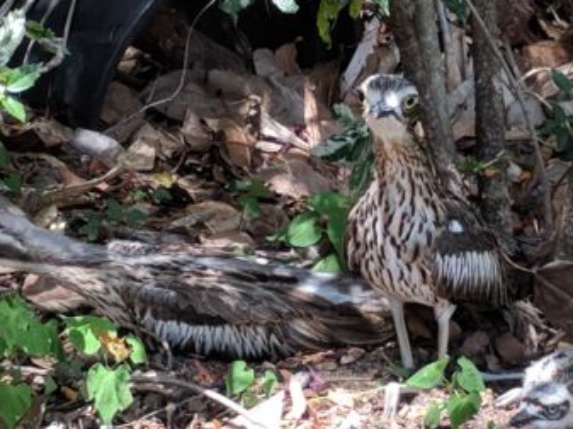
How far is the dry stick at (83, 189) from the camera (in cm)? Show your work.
Edge pixels: (35, 203), (119, 173)
Physical span ≈ 32.5 cm
Span in the image = √((119 − 35)² + (203 − 173)²) = 89 px
Focal length ≈ 1590 px
Depth = focal length × physical span / span in the image = 1590 × 32.5 / 89 = 580.6 cm
